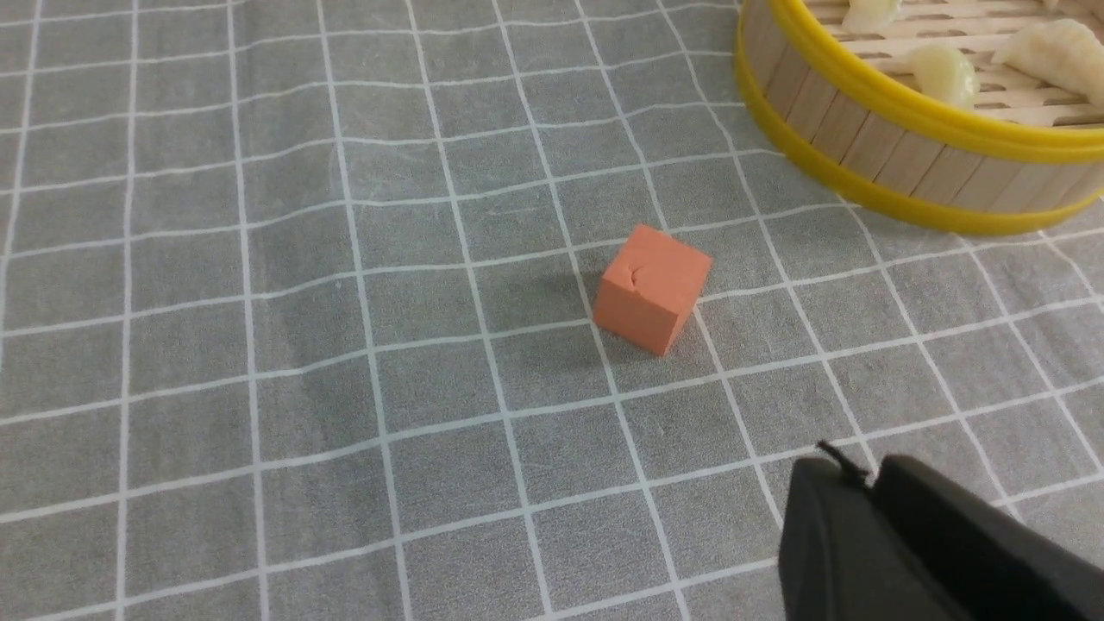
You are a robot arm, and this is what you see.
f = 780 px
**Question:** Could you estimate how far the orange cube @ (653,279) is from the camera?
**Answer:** 31.9 cm

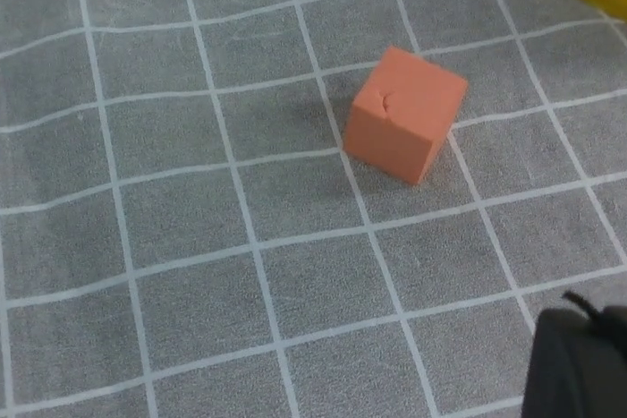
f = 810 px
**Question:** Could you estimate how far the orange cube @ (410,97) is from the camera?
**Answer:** 31.6 cm

